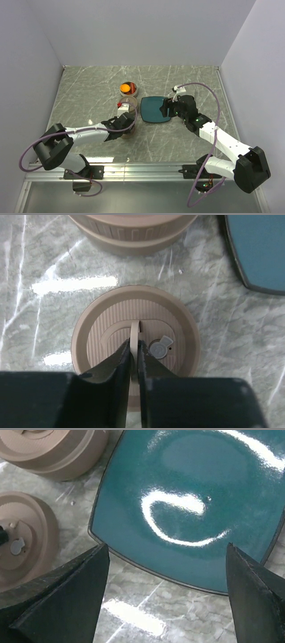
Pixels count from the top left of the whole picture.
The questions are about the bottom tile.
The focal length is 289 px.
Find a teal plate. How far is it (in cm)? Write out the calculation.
Pixel: (200, 481)
Edges: (110, 457), (283, 521)
Size in the image = √((283 - 110)² + (521 - 457)²) = 184 px
Physical size ≈ 18.6 cm
Distance = focal length × physical size / size in the image = 289 × 18.6 / 184 = 29.2 cm
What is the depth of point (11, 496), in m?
0.334
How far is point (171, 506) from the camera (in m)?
0.288
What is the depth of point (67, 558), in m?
0.320
